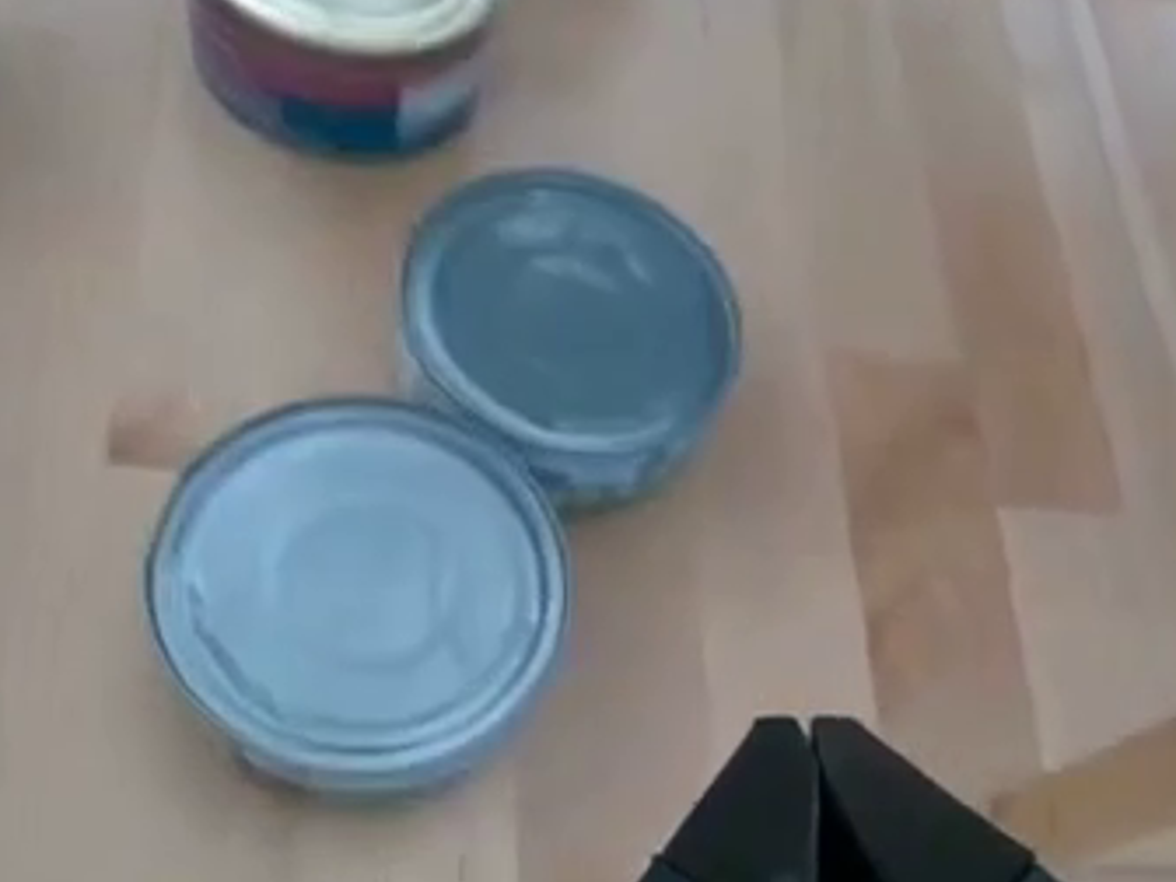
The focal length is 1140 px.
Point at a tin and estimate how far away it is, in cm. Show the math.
Location: (568, 295)
Endpoints: (425, 217), (712, 429)
Apparent size = √((712 - 425)² + (429 - 217)²) = 357 px
True size ≈ 8.7 cm
Depth = focal length × true size / apparent size = 1140 × 8.7 / 357 = 27.8 cm
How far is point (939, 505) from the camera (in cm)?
32.7
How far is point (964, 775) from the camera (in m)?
0.29
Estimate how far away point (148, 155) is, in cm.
29.6
